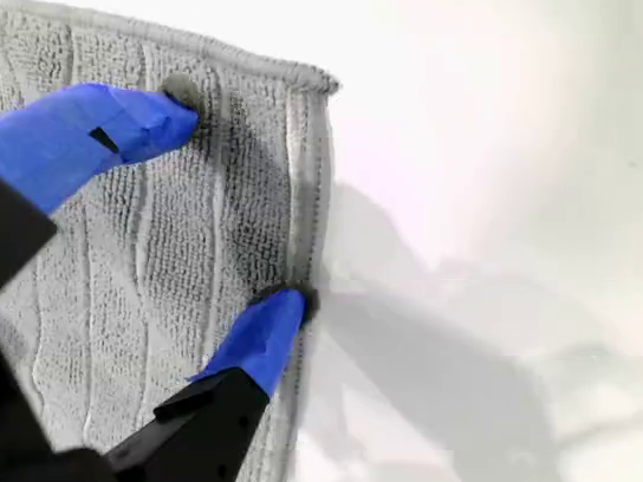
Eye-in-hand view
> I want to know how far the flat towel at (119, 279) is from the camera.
171 millimeters
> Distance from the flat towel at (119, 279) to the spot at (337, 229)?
78 millimeters
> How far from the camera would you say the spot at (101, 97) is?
110 millimeters
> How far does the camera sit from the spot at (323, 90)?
125 millimeters
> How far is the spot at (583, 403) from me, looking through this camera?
128 millimeters
